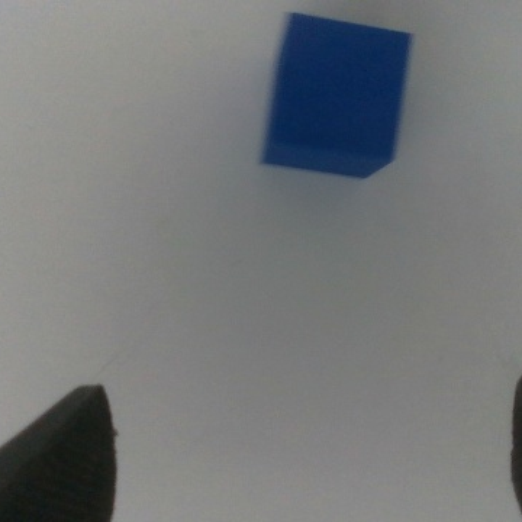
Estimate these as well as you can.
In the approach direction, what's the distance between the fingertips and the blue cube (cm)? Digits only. 14.9
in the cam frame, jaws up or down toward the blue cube up
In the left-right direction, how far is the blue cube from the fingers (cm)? 1.0 right
